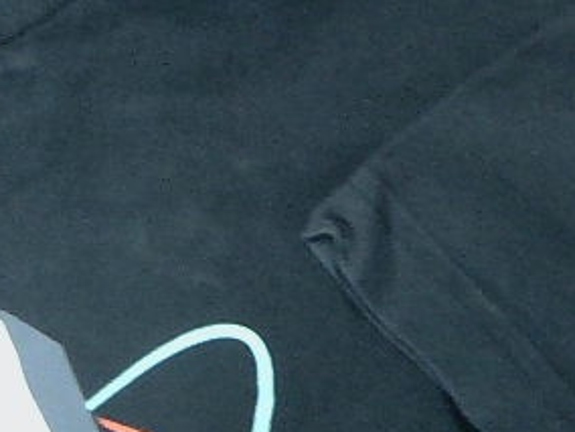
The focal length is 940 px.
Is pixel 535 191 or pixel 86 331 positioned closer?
pixel 535 191

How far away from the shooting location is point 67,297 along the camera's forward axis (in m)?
0.270

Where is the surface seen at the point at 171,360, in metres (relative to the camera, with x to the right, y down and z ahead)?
(-0.032, 0.039, 0.263)

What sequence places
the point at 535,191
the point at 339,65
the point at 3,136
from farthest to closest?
the point at 3,136 > the point at 339,65 > the point at 535,191

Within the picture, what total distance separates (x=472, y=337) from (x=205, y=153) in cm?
8.6

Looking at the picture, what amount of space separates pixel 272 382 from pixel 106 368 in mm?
48

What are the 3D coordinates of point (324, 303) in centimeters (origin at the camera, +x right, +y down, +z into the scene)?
(1.0, 2.3, 25.3)

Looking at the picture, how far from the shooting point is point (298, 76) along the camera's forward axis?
0.252 meters

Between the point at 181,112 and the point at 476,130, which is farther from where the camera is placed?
the point at 181,112

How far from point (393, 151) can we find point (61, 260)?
0.327 ft

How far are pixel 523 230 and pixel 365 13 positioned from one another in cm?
7.1

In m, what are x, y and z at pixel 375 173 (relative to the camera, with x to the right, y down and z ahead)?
(0.023, -0.011, 0.246)

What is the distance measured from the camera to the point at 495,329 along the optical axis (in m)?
0.234

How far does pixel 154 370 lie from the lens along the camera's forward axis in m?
0.265

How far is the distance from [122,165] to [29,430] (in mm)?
79

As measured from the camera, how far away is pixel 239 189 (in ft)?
0.845

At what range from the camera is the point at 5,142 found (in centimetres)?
27.2

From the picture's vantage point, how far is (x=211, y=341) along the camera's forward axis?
0.261 meters

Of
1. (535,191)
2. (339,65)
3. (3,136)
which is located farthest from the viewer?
(3,136)

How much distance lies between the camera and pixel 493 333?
23.5 centimetres

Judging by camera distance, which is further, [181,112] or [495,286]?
[181,112]

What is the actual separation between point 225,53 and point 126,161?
0.041 meters

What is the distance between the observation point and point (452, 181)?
238 mm
